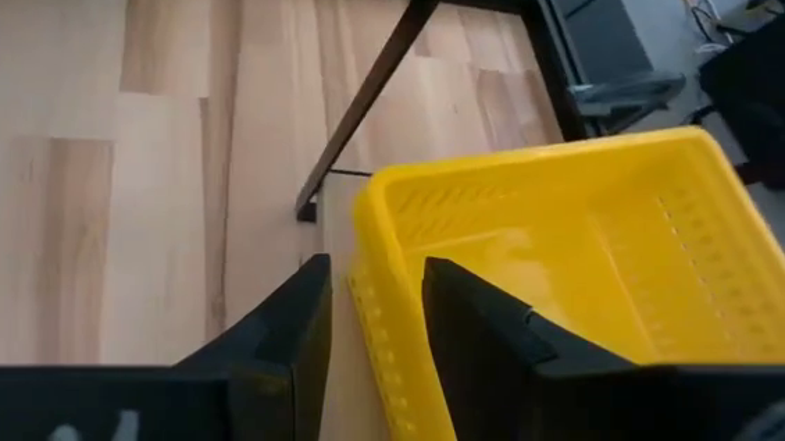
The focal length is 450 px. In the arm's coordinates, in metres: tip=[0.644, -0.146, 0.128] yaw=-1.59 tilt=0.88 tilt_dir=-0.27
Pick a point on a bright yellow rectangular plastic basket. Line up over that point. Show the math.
Bright yellow rectangular plastic basket: pixel (566, 260)
Going straight down, the gripper lands at: (289, 346)
Offset right in the picture ≈ 0.126 m
Offset up in the picture ≈ 0.038 m
Picture right, in the arm's axes = (cos(yaw), sin(yaw)) = (cos(-1.59), sin(-1.59)) = (-0.019, -1.000)
Picture up, in the arm's axes = (-sin(yaw), cos(yaw)) = (1.000, -0.019)
Move = offset right · picture right + offset up · picture up = 0.126 · (-0.019, -1.000) + 0.038 · (1.000, -0.019) = (0.036, -0.127) m
Target = tip + move = (0.644, -0.146) + (0.036, -0.127) = (0.680, -0.273) m
Length of the move = √(0.036² + (-0.127)²) = 0.132 m
Lined up before moving (within 0.02 m)? 0.132 ≥ 0.02, so no
